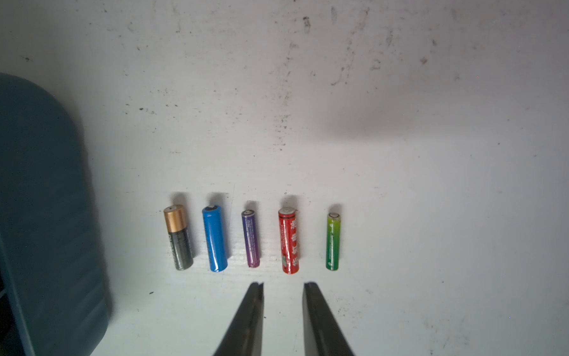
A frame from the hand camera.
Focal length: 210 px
Input: Camera-to-surface at [51, 52] range?
Output: approximately 14.0 cm
Input: Which sits further from the lens, the surface at [274, 22] or the surface at [470, 285]?
Output: the surface at [470, 285]
Input: Depth reading at the surface at [162, 144]?
Output: approximately 15.5 cm
Input: From the camera, how far is the surface at [247, 101]?
Output: approximately 14.7 cm
Input: What's the camera's distance to the surface at [178, 29]?
Output: approximately 13.6 cm
Input: How far away from the viewer does the surface at [52, 25] sit?
Output: approximately 13.5 cm
